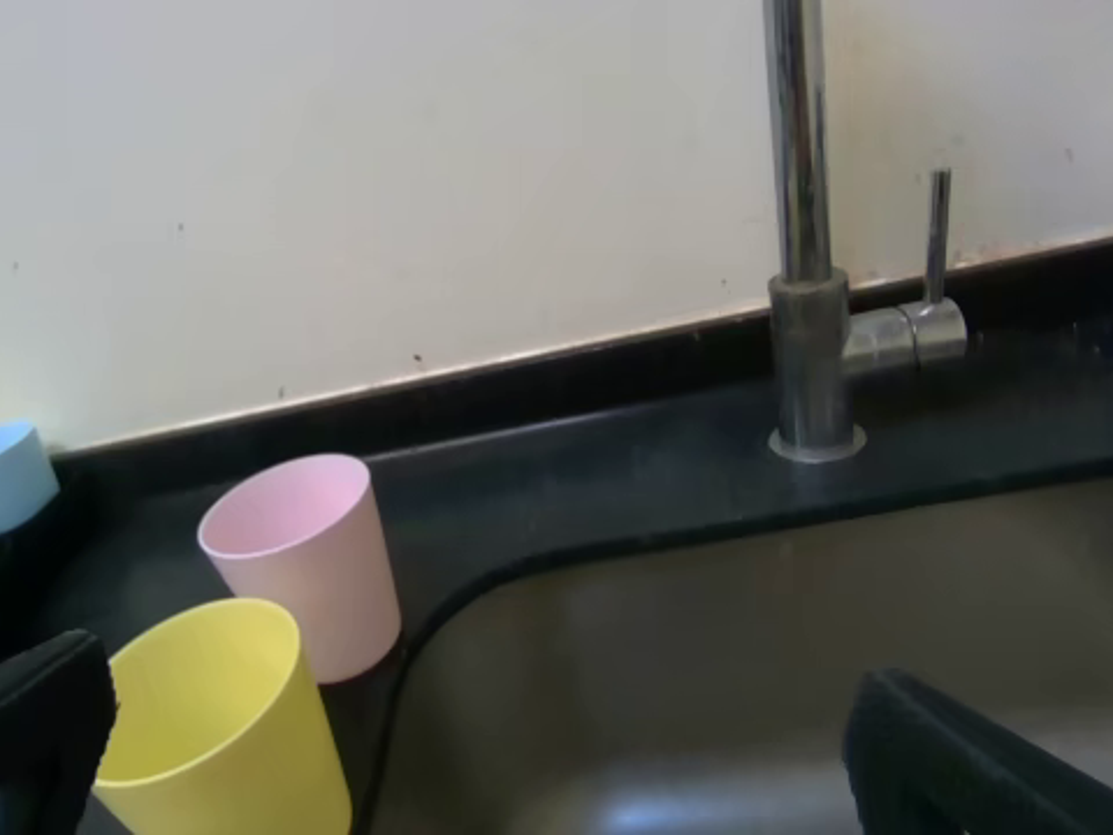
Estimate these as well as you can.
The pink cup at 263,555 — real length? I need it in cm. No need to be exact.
10 cm

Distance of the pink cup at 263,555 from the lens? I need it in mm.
294 mm

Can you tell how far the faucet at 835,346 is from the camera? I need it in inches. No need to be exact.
14 in

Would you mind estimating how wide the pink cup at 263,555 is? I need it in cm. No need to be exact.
6 cm

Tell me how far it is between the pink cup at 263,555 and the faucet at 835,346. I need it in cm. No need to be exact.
28 cm

